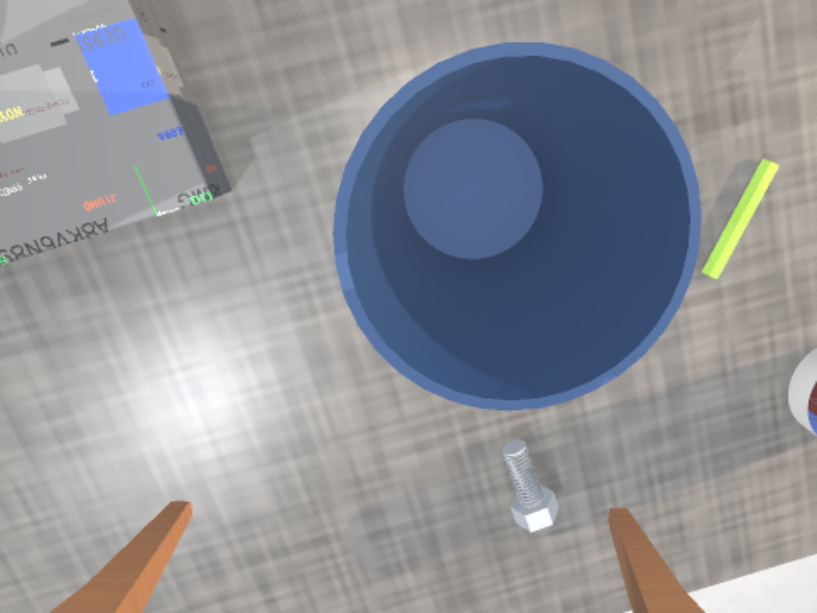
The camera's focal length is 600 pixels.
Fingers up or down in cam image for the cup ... up
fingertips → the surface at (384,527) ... 17 cm
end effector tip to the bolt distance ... 15 cm
